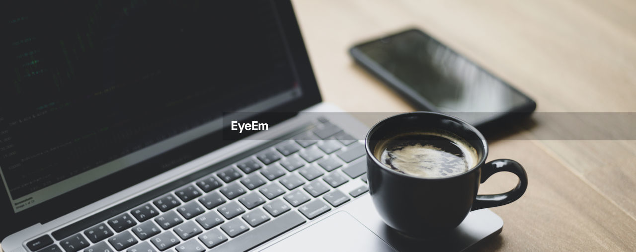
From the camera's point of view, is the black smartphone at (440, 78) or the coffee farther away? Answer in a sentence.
The black smartphone is further.
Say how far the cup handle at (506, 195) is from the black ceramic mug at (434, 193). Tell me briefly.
Just about 5.8 cm.
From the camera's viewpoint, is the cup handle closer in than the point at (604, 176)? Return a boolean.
True
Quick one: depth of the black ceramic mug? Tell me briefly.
Depth: 49.2 cm.
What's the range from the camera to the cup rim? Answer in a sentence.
It's 54.0 cm away.
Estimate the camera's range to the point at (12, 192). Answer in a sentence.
I'd say 53.8 cm.
